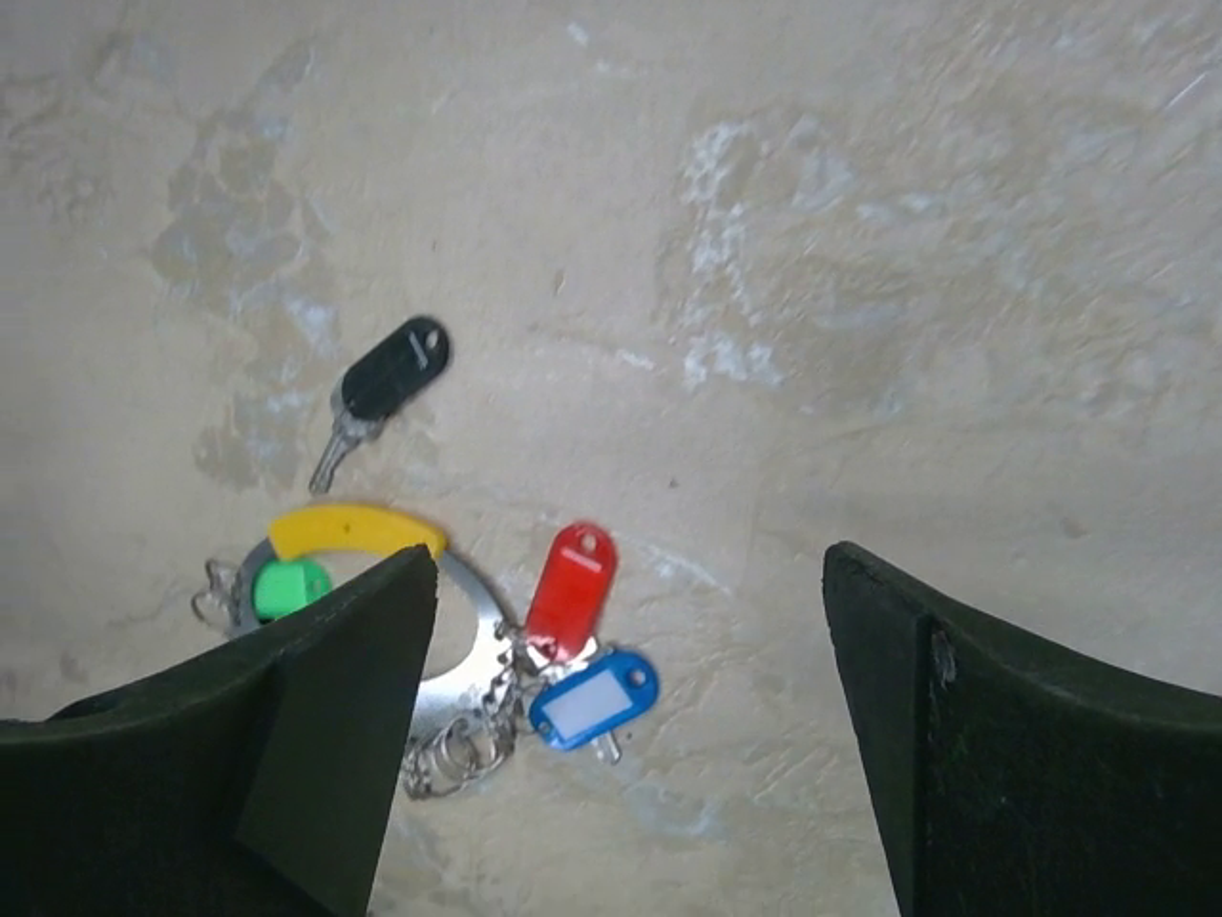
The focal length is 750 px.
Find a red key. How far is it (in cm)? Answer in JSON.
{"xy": [579, 572], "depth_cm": 24.4}
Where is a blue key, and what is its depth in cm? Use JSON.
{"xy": [579, 707], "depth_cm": 24.9}
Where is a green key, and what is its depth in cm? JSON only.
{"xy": [287, 583], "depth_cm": 29.6}
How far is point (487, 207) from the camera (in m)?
0.243
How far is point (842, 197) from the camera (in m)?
0.200
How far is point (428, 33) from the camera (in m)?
0.243
